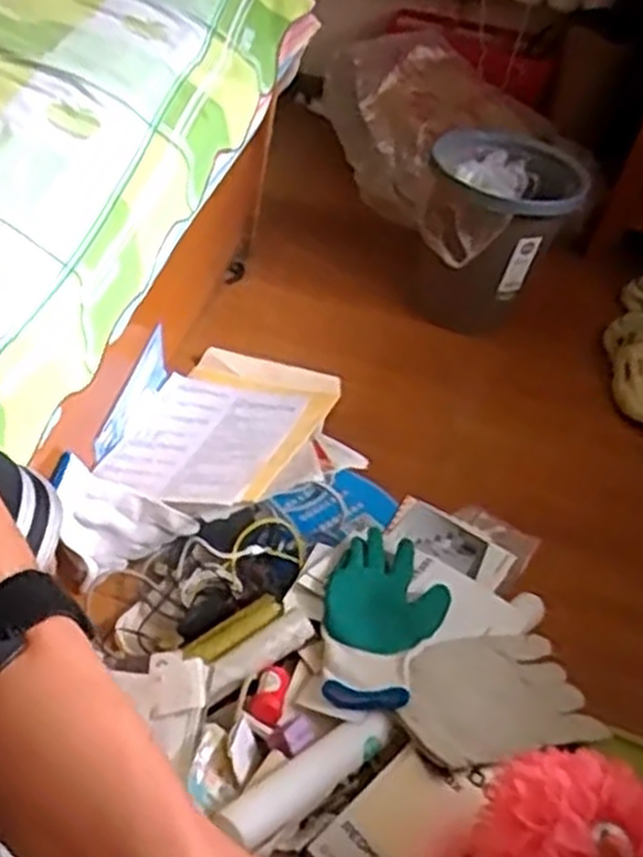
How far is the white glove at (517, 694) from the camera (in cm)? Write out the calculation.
Endpoints: (400, 723), (573, 684)
Physical span ≈ 17.6 cm
Span in pixels = √((573 - 400)² + (723 - 684)²) = 177 px
Focal length ≈ 880 px
Distance = focal length × physical span / span in pixels = 880 × 17.6 / 177 = 87.5 cm
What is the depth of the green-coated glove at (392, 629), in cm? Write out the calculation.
Endpoints: (379, 529), (379, 711)
Physical span ≈ 19.0 cm
Span in pixels = 711 - 529 = 182 px
Distance = focal length × physical span / span in pixels = 880 × 19.0 / 182 = 91.9 cm
